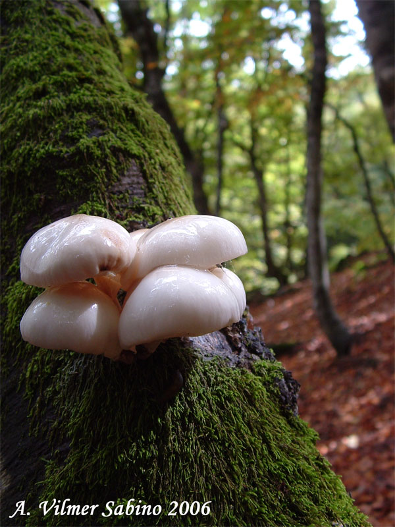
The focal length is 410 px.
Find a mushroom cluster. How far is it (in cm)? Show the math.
Pixel: (137, 269)
Opposite edges: (24, 281), (234, 273)
Size in the image = sqrt((234 - 24)^2 + (281 - 273)^2) = 210 px
Real size: about 10.7 cm
Depth = focal length * real size / size in the image = 410 * 10.7 / 210 = 20.9 cm
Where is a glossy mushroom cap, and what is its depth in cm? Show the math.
Pixel: (176, 306)
Opposite edges: (120, 319), (233, 293)
Size in the image = sqrt((233 - 120)^2 + (319 - 293)^2) = 116 px
Real size: about 5.8 cm
Depth = focal length * real size / size in the image = 410 * 5.8 / 116 = 20.5 cm
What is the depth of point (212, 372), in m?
0.232
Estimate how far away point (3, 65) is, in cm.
30.1
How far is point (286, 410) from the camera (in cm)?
24.2
